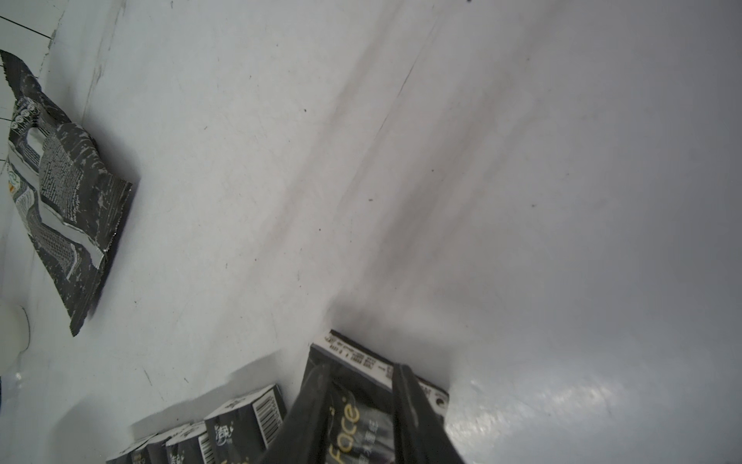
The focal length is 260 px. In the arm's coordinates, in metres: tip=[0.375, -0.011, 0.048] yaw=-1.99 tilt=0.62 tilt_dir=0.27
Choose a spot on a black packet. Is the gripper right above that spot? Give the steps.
Black packet: at (243, 426)
Going straight down, the gripper lands at: (391, 346)
Offset right in the picture ≈ -0.075 m
Offset up in the picture ≈ -0.045 m
Picture right, in the arm's axes = (cos(yaw), sin(yaw)) = (cos(-1.99), sin(-1.99)) = (-0.407, -0.913)
Picture up, in the arm's axes = (-sin(yaw), cos(yaw)) = (0.913, -0.407)
Move = offset right · picture right + offset up · picture up = -0.075 · (-0.407, -0.913) + (-0.045) · (0.913, -0.407) = (-0.011, 0.087) m
Goal = tip + move = (0.375, -0.011) + (-0.011, 0.087) = (0.364, 0.076) m
Distance to move = √((-0.011)² + 0.087²) = 0.088 m
Lined up (within 0.02 m)? 0.088 ≥ 0.02, so no
